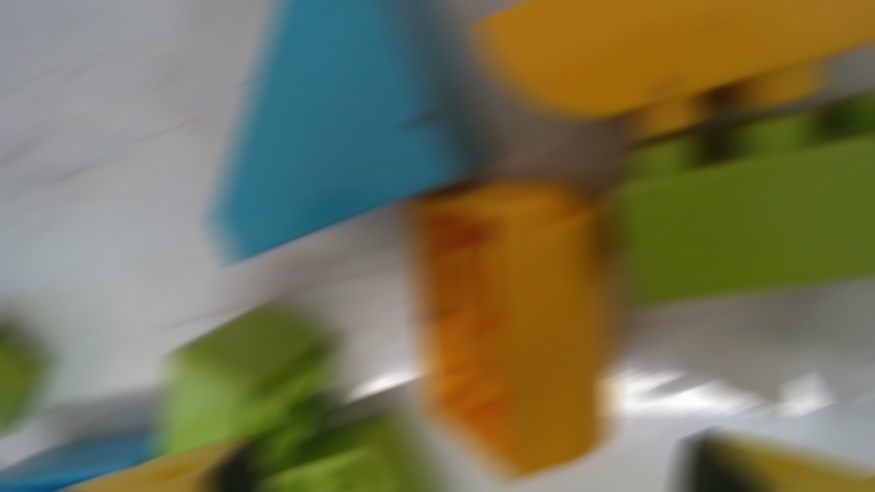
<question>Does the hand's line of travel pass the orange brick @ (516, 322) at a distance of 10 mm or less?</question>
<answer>no</answer>
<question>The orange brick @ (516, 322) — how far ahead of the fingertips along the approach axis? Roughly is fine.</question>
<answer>10 mm or so.</answer>
